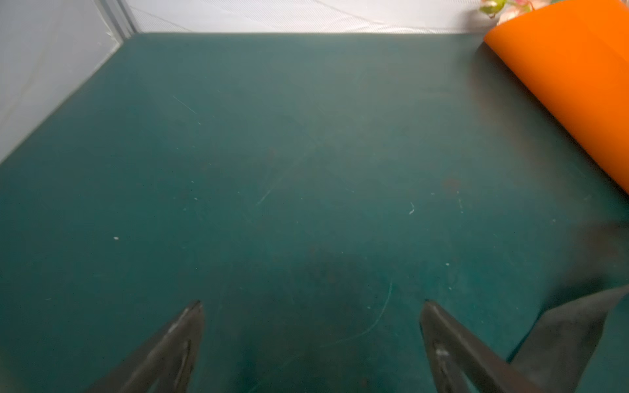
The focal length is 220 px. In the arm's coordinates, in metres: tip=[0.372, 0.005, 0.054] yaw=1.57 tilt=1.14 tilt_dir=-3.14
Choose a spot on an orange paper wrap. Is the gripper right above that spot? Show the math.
Orange paper wrap: at (562, 45)
Going straight down, the gripper lands at: (310, 333)
Offset right in the picture: about 0.263 m
Offset up in the picture: about 0.229 m
Picture right, in the arm's axes = (cos(yaw), sin(yaw)) = (cos(1.57), sin(1.57)) = (0.001, 1.000)
Picture up, in the arm's axes = (-sin(yaw), cos(yaw)) = (-1.000, 0.001)
Move = offset right * picture right + offset up * picture up = 0.263 * (0.001, 1.000) + 0.229 * (-1.000, 0.001) = (-0.229, 0.263) m
Target = tip + move = (0.372, 0.005) + (-0.229, 0.263) = (0.143, 0.268) m
Length of the move = sqrt((-0.229)^2 + 0.263^2) = 0.349 m
Lined up (within 0.02 m)? 0.349 >= 0.02, so no
